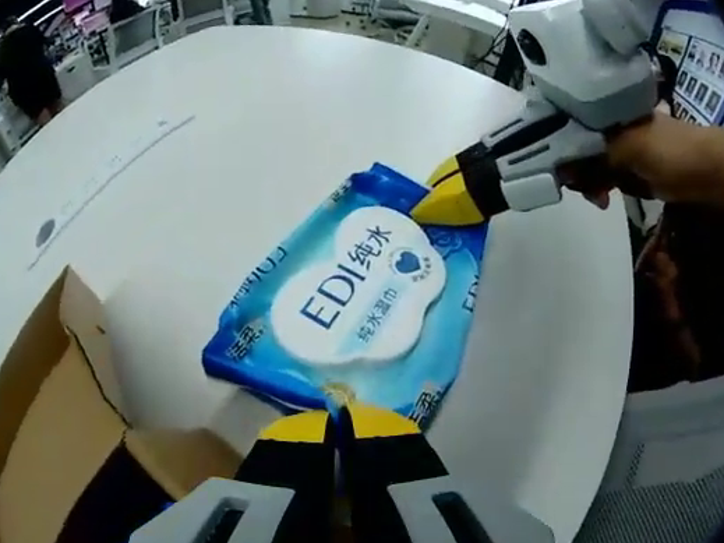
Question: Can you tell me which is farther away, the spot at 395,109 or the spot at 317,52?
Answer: the spot at 317,52

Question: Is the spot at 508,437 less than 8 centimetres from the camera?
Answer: no

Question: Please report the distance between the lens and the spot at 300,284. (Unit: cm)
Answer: 15.4 centimetres

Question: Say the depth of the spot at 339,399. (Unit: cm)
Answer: 12.4 centimetres

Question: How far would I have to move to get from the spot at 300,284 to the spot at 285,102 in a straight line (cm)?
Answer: 27.7 centimetres

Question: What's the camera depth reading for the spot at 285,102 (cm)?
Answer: 31.5 centimetres

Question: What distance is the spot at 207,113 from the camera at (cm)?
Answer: 30.0 centimetres

